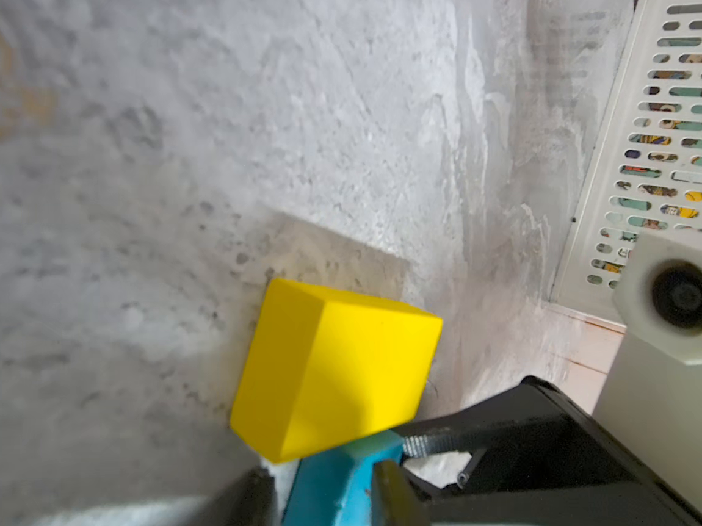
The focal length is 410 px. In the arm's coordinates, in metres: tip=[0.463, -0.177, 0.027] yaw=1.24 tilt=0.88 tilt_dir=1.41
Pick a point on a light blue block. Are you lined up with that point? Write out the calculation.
Light blue block: at (328, 509)
Spot straight below the gripper: (318, 475)
Gap right in the image ~ 0.000 m
Gap up in the image ~ -0.007 m
Image right, in the arm's axes = (cos(yaw), sin(yaw)) = (cos(1.24), sin(1.24)) = (0.325, 0.946)
Image up, in the arm's axes = (-sin(yaw), cos(yaw)) = (-0.946, 0.325)
Move = gap right * image right + gap up * image up = 0.000 * (0.325, 0.946) + (-0.007) * (-0.946, 0.325) = (0.007, -0.002) m
New position = tip + move = (0.463, -0.177) + (0.007, -0.002) = (0.470, -0.179) m
Distance to move = sqrt(0.007**2 + (-0.002)**2) = 0.007 m
Lined up (within 0.02 m)? 0.007 < 0.02, so yes
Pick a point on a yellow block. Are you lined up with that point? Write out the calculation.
Yellow block: at (340, 351)
Spot straight below the gripper: (318, 475)
Gap right in the image ~ 0.000 m
Gap up in the image ~ 0.035 m
Image right, in the arm's axes = (cos(yaw), sin(yaw)) = (cos(1.24), sin(1.24)) = (0.325, 0.946)
Image up, in the arm's axes = (-sin(yaw), cos(yaw)) = (-0.946, 0.325)
Move = gap right * image right + gap up * image up = 0.000 * (0.325, 0.946) + 0.035 * (-0.946, 0.325) = (-0.033, 0.011) m
New position = tip + move = (0.463, -0.177) + (-0.033, 0.011) = (0.430, -0.166) m
Distance to move = sqrt((-0.033)**2 + 0.011**2) = 0.035 m
Lined up (within 0.02 m)? 0.035 >= 0.02, so no
